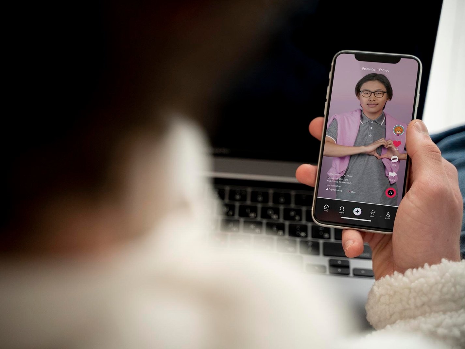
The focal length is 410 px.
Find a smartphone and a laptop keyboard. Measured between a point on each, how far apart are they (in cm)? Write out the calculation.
Smartphone: at (365, 139), depth ≈ 33.1 cm
Laptop keyboard: at (281, 228), depth ≈ 36.0 cm
Offset in the image plane ≈ 9.8 cm
Depth offset = 36.0 - 33.1 = 2.9 cm
Distance = √(offset in the image plane² + depth offset²) = √(9.8² + 2.9²) = 10.2 cm
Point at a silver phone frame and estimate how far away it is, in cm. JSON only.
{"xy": [323, 133], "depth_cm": 34.0}
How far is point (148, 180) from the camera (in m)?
0.394
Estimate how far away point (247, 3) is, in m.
0.319
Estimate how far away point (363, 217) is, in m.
0.327
